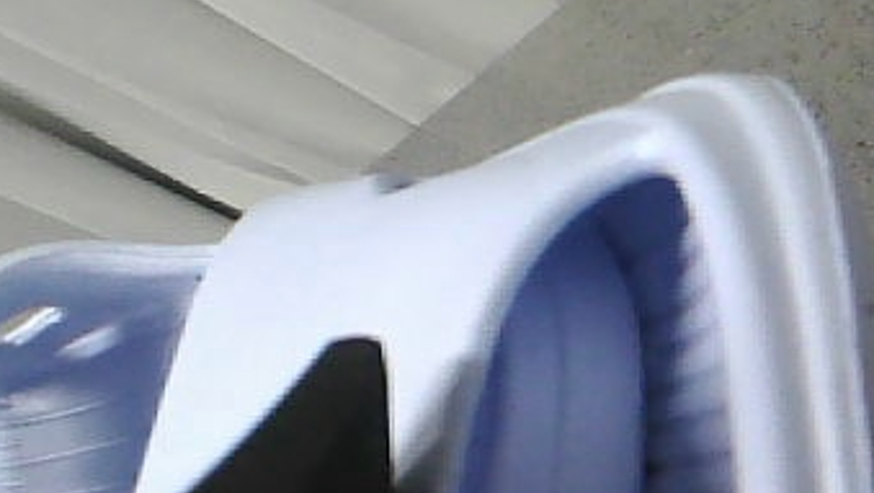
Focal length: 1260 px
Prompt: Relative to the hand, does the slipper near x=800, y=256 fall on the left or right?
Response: right

